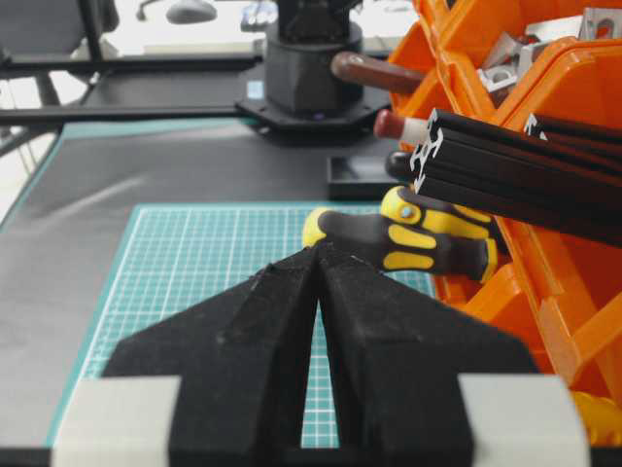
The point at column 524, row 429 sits 6.5 cm from the camera.
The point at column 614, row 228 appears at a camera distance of 19.0 cm.
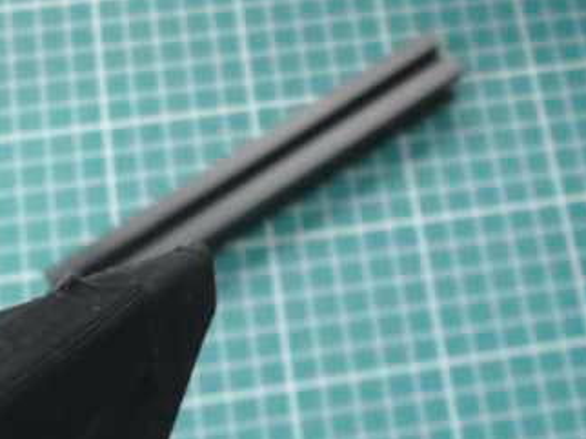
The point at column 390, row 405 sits 36.6 cm from the camera.
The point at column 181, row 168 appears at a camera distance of 39.4 cm.
